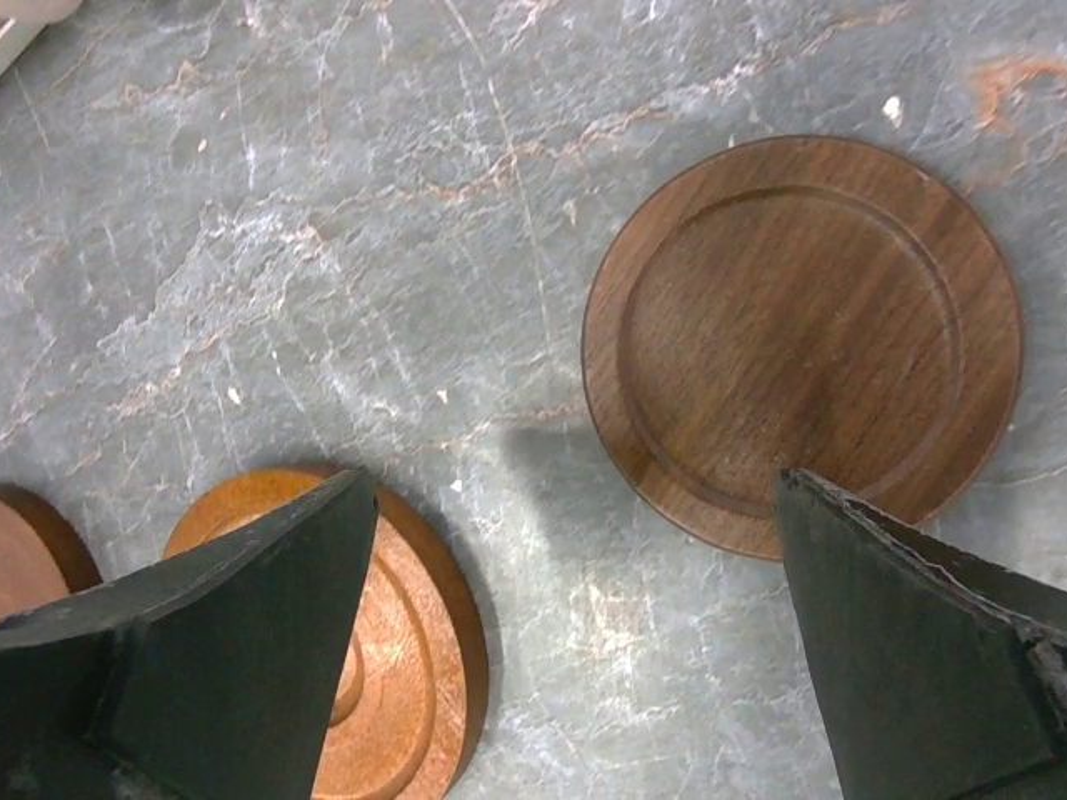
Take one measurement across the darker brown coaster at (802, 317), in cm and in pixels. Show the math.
Real span ~ 8.9 cm
Edge pixels: (588, 395), (1013, 287)
Apparent span = sqrt((1013 - 588)**2 + (395 - 287)**2) = 439 px
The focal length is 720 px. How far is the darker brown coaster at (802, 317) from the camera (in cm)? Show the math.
Distance = focal length * real span / apparent span = 720 * 8.9 / 439 = 14.6 cm
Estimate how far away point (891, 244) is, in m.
0.143
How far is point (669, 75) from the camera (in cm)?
16.2
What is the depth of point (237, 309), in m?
0.212
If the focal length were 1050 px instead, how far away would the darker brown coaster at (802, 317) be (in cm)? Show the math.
Distance = focal length * real span / apparent span = 1050 * 8.9 / 439 = 21.3 cm
